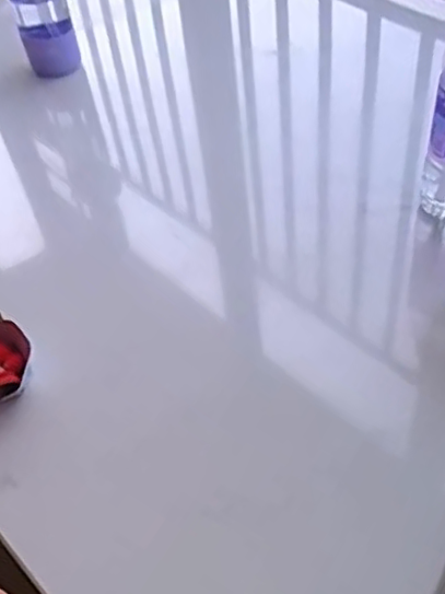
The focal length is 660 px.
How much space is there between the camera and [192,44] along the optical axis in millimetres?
1709

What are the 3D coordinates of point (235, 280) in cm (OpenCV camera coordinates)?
(5.0, -4.4, 218.3)

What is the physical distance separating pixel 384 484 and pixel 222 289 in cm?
87.0

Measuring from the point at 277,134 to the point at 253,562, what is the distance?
1292mm

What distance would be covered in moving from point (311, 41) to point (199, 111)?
507 millimetres

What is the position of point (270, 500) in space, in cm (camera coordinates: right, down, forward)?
(17.2, 73.0, 227.6)

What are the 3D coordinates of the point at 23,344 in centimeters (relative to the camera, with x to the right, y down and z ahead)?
(-16.6, 4.4, 58.4)

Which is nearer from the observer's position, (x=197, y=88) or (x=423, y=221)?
(x=423, y=221)

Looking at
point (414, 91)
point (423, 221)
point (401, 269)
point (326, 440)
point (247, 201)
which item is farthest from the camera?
point (326, 440)

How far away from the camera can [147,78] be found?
196.1 cm

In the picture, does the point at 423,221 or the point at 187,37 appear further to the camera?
the point at 187,37

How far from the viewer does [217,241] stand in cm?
211.4

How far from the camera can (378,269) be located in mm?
1626

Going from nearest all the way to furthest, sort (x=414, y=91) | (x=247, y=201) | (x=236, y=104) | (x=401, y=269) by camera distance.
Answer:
(x=414, y=91), (x=401, y=269), (x=236, y=104), (x=247, y=201)

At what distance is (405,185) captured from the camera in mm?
1366

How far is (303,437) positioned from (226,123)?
109.3cm

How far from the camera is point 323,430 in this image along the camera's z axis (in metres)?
2.23

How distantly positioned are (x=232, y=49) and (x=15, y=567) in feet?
4.54

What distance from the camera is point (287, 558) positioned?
2040 mm

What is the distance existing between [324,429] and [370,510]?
339 mm

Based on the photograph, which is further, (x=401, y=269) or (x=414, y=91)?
(x=401, y=269)

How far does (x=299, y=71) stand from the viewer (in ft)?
4.86

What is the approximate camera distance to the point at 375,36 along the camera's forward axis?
122.0 cm
